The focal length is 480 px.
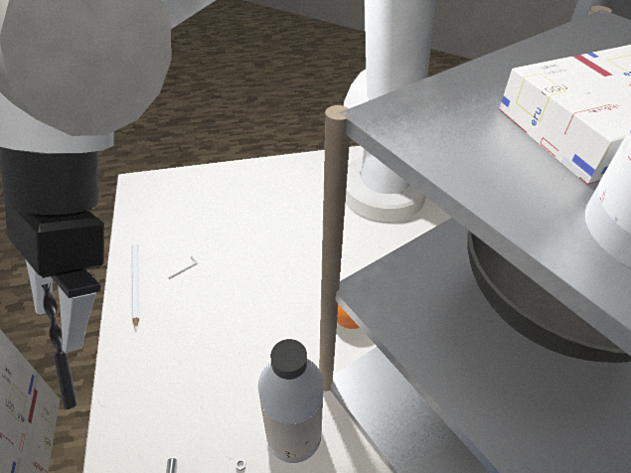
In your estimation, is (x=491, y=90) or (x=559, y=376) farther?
(x=559, y=376)

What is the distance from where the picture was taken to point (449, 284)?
1.375ft

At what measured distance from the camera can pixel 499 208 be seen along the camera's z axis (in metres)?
0.23

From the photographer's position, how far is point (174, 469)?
478 mm

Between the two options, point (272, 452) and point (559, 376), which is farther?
point (272, 452)

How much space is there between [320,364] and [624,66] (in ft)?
1.21

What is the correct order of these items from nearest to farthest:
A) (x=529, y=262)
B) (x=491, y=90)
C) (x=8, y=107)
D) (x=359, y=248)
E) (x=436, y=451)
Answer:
(x=529, y=262) < (x=8, y=107) < (x=491, y=90) < (x=436, y=451) < (x=359, y=248)

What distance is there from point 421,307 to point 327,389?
7.63 inches

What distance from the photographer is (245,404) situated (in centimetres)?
53.3

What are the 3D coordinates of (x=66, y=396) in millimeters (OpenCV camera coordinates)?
(-191, 123, 368)

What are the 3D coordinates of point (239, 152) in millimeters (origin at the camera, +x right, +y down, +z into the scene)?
(-321, -357, 2044)

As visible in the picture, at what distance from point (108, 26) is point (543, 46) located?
0.30 metres

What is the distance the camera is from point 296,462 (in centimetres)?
49.0

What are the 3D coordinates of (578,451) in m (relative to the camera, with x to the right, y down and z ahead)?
(0.177, 0.144, 0.323)

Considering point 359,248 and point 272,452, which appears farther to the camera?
point 359,248

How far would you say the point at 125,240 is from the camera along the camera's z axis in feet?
2.30

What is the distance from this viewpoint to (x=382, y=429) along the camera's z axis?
50.4 cm

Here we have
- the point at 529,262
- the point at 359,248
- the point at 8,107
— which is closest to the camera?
the point at 529,262

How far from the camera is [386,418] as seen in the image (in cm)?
51.2

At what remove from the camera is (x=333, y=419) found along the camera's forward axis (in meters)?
0.52

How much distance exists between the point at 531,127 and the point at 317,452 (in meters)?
0.38

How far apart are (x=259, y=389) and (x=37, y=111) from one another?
10.89 inches

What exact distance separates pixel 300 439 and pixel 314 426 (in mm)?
18
